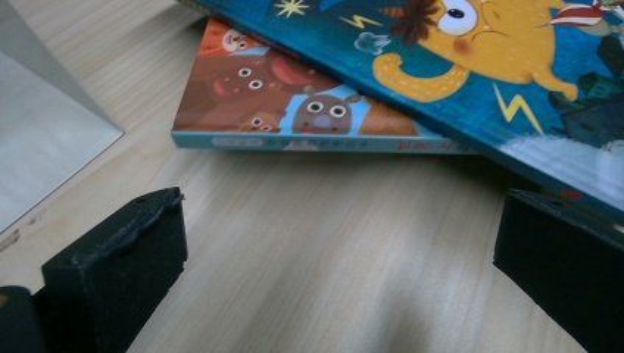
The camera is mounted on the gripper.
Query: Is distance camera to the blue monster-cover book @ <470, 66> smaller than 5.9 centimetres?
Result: nope
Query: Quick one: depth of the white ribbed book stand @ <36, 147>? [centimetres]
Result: The white ribbed book stand @ <36, 147> sits about 16 centimetres away.
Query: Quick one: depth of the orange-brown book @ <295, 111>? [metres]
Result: I'd estimate 0.13 metres.
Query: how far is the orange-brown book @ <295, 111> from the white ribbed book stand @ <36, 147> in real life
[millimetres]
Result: 137 millimetres
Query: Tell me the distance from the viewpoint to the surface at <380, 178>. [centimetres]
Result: Estimated at 16 centimetres.
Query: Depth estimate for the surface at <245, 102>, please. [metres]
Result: I'd estimate 0.13 metres.
